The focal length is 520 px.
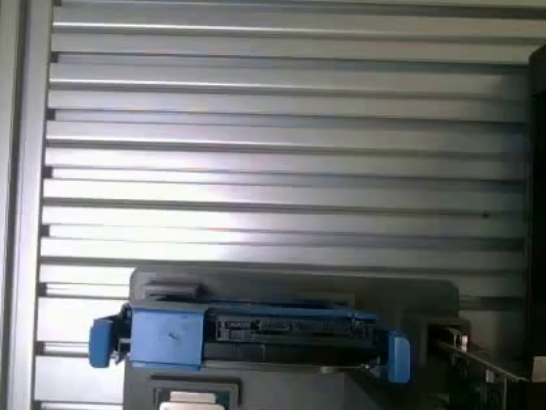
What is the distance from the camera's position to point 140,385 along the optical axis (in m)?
0.321

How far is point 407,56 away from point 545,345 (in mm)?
207

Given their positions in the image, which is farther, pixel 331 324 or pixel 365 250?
pixel 365 250

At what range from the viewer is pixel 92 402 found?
32.7 centimetres

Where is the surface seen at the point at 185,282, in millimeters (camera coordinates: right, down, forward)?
(-57, 50, 329)

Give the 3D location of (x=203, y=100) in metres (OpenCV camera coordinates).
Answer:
(-0.047, -0.071, 0.350)

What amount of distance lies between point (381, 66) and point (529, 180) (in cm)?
12.1

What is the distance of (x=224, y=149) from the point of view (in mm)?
348

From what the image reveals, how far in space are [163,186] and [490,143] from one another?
22.1cm

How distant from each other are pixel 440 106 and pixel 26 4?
29.5 cm

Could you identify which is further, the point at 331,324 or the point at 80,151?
the point at 80,151

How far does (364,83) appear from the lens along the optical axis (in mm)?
357

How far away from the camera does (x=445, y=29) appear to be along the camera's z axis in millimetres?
364

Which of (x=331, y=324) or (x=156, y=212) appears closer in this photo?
(x=331, y=324)

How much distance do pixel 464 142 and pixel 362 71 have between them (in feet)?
0.272

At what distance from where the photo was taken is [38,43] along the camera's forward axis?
34.8 centimetres

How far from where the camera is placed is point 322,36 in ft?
1.177

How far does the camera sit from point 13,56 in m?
0.345

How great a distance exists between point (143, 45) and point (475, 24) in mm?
226

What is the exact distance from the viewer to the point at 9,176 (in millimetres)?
337

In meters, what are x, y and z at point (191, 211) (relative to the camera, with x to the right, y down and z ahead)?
(-0.055, 0.005, 0.342)
